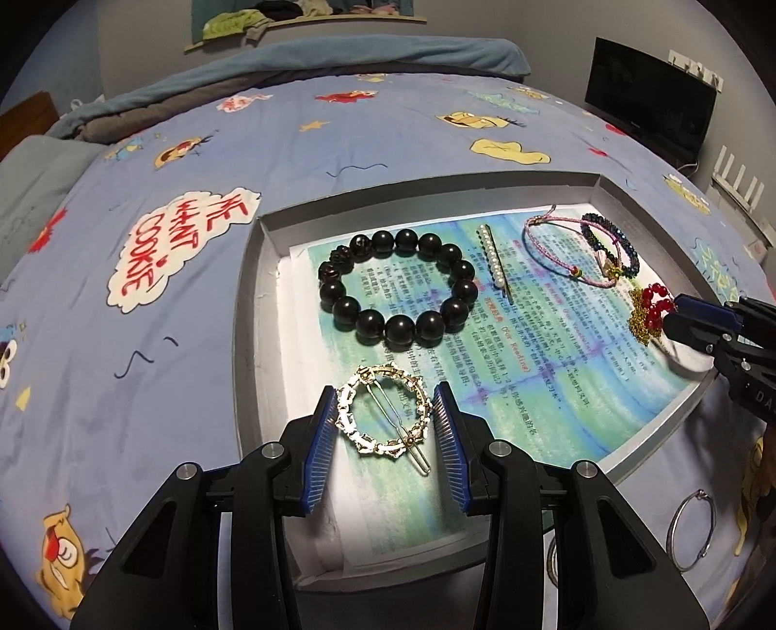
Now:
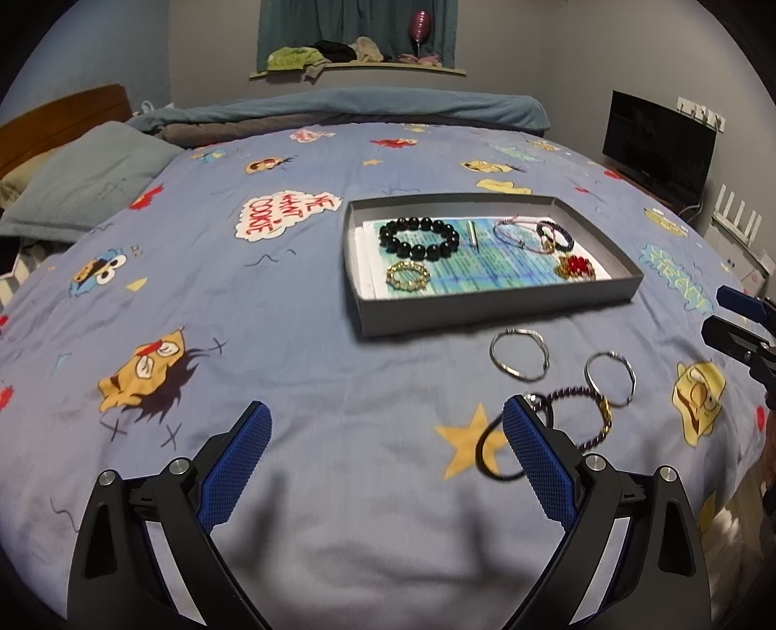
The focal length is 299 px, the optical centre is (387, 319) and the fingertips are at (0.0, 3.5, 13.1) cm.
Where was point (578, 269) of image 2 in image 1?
[660, 316]
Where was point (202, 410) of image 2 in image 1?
out of view
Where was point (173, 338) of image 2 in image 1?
[65, 530]
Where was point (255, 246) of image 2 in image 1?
[129, 323]
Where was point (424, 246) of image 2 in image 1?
[411, 318]
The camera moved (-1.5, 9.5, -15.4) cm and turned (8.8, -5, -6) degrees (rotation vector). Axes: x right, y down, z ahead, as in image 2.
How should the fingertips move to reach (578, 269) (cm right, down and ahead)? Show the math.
Same point in image 1: (660, 316)
Lens distortion: too large to triangulate
Depth ≈ 27.5 cm
Right of the camera ≈ 20.9 cm
Down from the camera ≈ -5.5 cm
Offset = (right, down, depth) − fingertips = (20.9, -5.5, 27.5) − (0.0, 3.5, 13.1) = (20.9, -9.0, 14.4) cm
Would the fingertips close on that exact spot? no
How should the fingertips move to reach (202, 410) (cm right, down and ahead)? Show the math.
Same point in image 1: out of view, so can't triangulate
Depth ≈ 16.0 cm
Right of the camera ≈ -12.0 cm
Down from the camera ≈ 5.9 cm
Offset = (right, down, depth) − fingertips = (-12.0, 5.9, 16.0) − (0.0, 3.5, 13.1) = (-12.0, 2.4, 2.9) cm
Would the fingertips close on that exact spot? no
